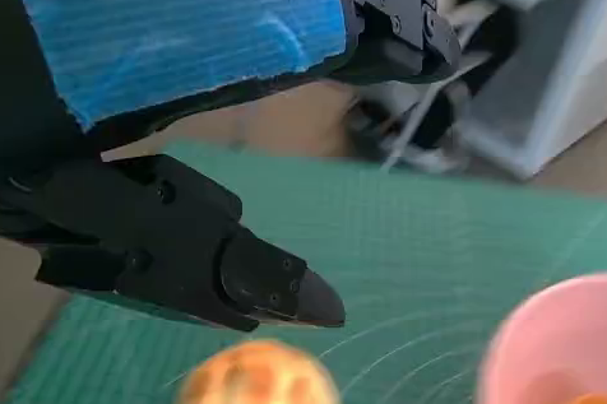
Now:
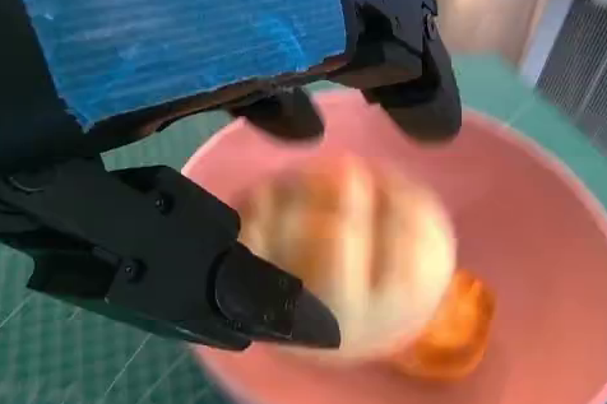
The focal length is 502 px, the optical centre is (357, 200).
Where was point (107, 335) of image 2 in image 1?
out of view
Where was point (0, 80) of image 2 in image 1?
on the gripper
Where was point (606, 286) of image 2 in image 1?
out of view
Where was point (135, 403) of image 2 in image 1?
out of view
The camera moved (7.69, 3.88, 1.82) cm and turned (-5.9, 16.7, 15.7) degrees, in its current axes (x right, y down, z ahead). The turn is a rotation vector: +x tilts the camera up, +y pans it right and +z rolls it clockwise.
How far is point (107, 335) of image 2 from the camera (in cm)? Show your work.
Same point in image 1: out of view, so can't triangulate
Estimated depth ≈ 25.6 cm
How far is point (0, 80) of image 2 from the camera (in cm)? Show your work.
Same point in image 1: it moves with the camera, so can't triangulate
Estimated depth ≈ 5.0 cm
